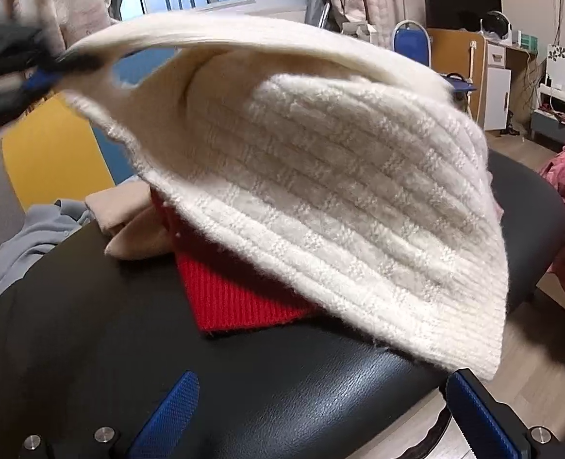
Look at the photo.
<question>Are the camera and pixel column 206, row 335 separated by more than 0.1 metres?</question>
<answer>yes</answer>
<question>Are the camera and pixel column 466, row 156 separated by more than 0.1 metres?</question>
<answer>yes</answer>
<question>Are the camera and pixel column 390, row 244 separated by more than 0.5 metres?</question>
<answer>no</answer>
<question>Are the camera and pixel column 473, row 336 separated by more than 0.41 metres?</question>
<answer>no</answer>
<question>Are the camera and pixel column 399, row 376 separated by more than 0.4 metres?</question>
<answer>no</answer>
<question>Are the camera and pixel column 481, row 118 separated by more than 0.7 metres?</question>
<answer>yes</answer>
